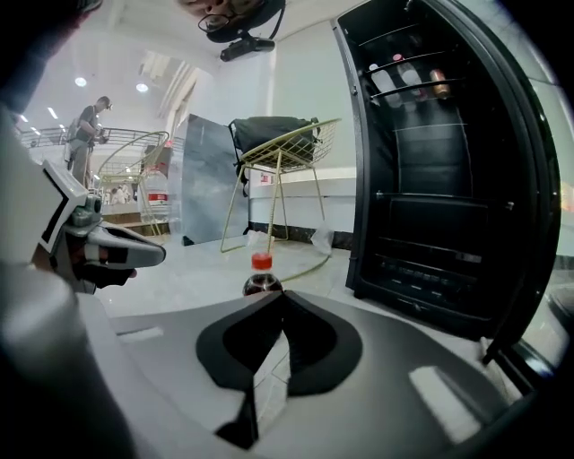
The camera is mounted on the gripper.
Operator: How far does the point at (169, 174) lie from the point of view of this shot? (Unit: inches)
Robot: 33.4
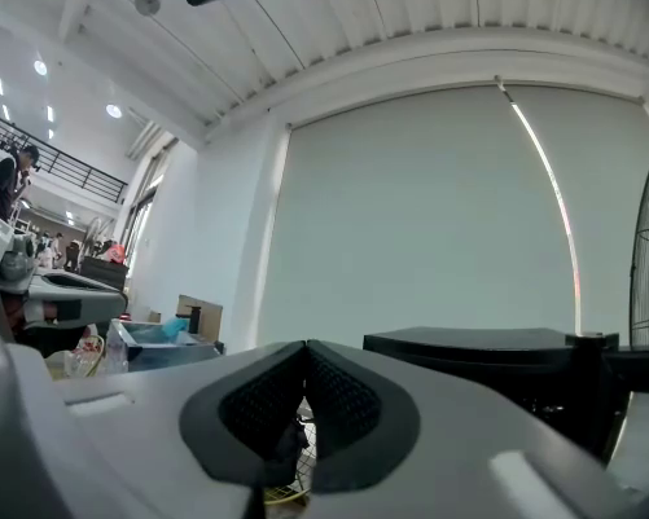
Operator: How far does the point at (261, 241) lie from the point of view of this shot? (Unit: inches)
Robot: 48.9
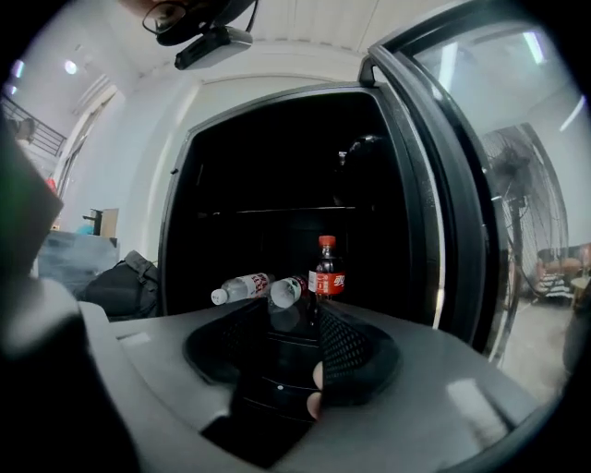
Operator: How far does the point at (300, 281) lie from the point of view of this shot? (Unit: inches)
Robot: 13.5
